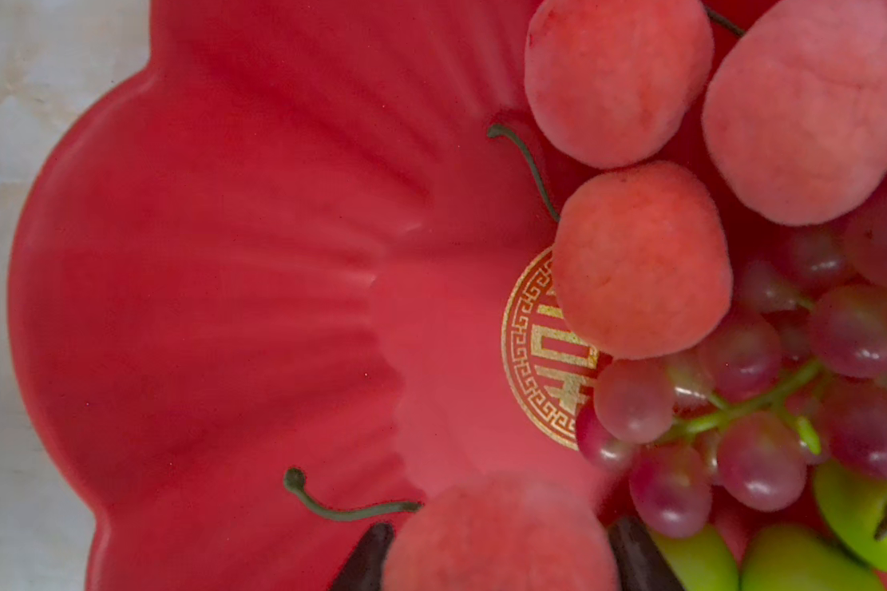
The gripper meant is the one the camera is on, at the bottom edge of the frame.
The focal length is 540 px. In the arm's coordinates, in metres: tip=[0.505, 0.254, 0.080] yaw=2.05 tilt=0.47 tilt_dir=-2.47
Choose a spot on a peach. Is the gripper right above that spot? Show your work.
Peach: pixel (617, 44)
Where the gripper would land: (498, 550)
Offset right in the image ≈ 0.023 m
Offset up in the image ≈ 0.088 m
Image right, in the arm's axes = (cos(yaw), sin(yaw)) = (cos(2.05), sin(2.05)) = (-0.461, 0.887)
Image up, in the arm's axes = (-sin(yaw), cos(yaw)) = (-0.887, -0.461)
Move = offset right * image right + offset up * image up = 0.023 * (-0.461, 0.887) + 0.088 * (-0.887, -0.461) = (-0.089, -0.020) m
New position = tip + move = (0.505, 0.254) + (-0.089, -0.020) = (0.416, 0.234) m
Distance to move = sqrt((-0.089)^2 + (-0.020)^2) = 0.091 m
Lined up (within 0.02 m)? 0.091 >= 0.02, so no
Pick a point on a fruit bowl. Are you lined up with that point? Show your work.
Fruit bowl: pixel (282, 240)
Where the gripper would land: (498, 550)
Offset right in the image ≈ -0.059 m
Offset up in the image ≈ 0.051 m
Image right, in the arm's axes = (cos(yaw), sin(yaw)) = (cos(2.05), sin(2.05)) = (-0.461, 0.887)
Image up, in the arm's axes = (-sin(yaw), cos(yaw)) = (-0.887, -0.461)
Move = offset right * image right + offset up * image up = -0.059 * (-0.461, 0.887) + 0.051 * (-0.887, -0.461) = (-0.018, -0.076) m
New position = tip + move = (0.505, 0.254) + (-0.018, -0.076) = (0.487, 0.178) m
Distance to move = sqrt((-0.018)^2 + (-0.076)^2) = 0.078 m
Lined up (within 0.02 m)? 0.078 >= 0.02, so no
